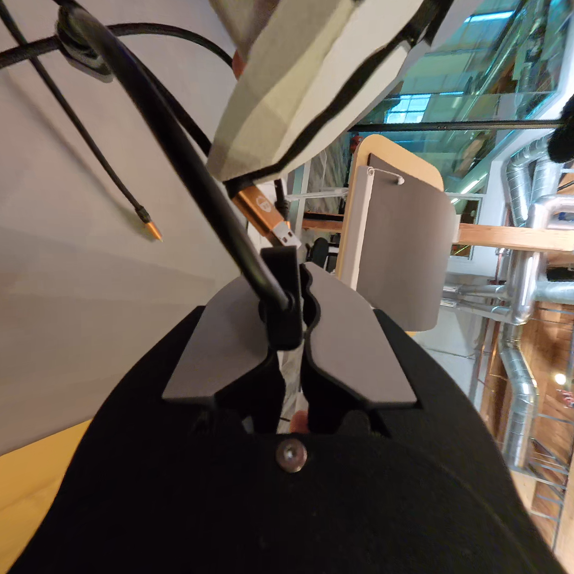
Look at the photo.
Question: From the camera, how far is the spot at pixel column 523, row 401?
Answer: 2627 mm, roughly.

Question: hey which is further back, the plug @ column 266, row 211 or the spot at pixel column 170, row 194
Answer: I think the spot at pixel column 170, row 194.

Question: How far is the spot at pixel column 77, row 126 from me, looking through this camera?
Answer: About 156 mm.

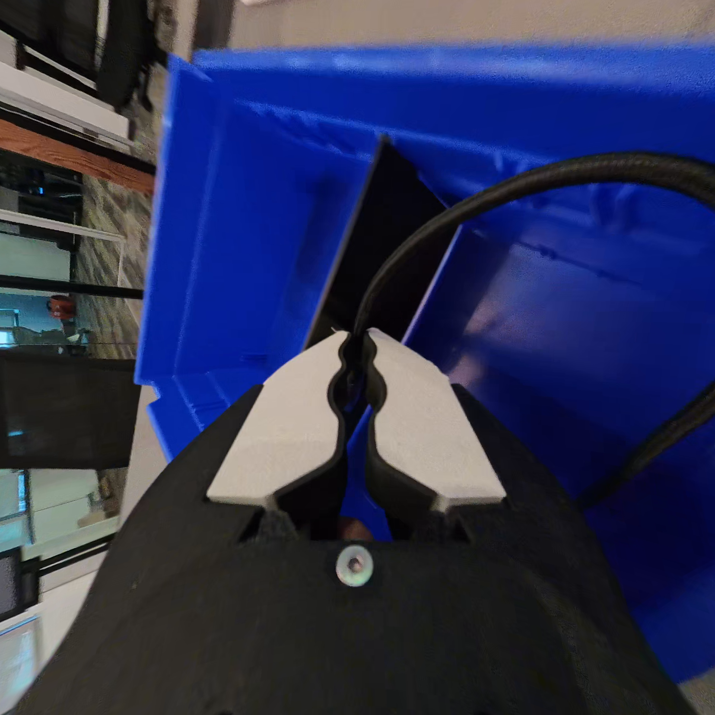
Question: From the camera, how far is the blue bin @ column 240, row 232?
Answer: 219 mm, roughly.

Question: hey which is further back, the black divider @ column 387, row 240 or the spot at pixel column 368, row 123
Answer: I think the black divider @ column 387, row 240.

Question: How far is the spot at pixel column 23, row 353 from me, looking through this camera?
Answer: About 739 mm.

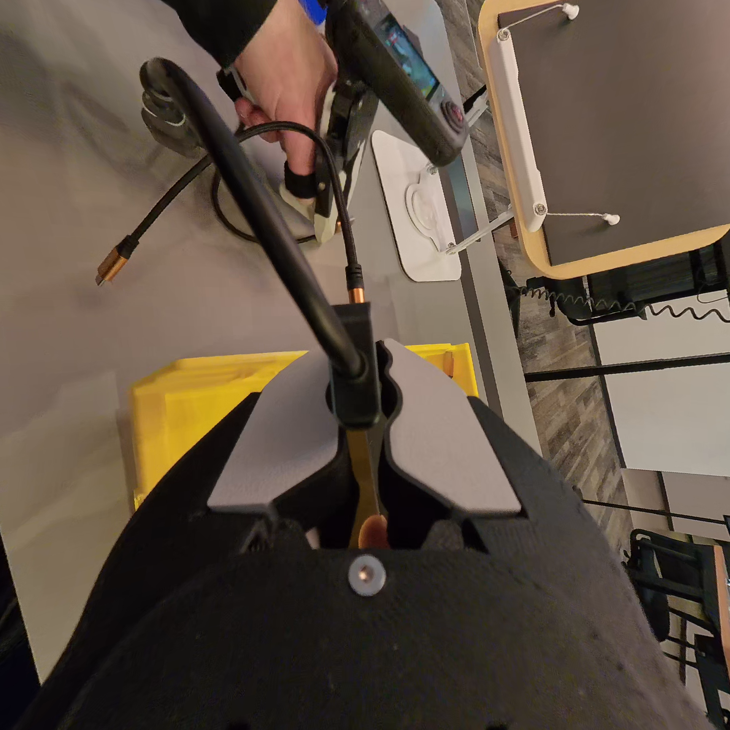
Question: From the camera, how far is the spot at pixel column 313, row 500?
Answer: 68 mm, roughly.

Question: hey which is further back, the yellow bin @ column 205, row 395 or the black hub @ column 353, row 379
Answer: I think the yellow bin.

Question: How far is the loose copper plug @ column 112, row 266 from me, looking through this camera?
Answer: About 198 mm.

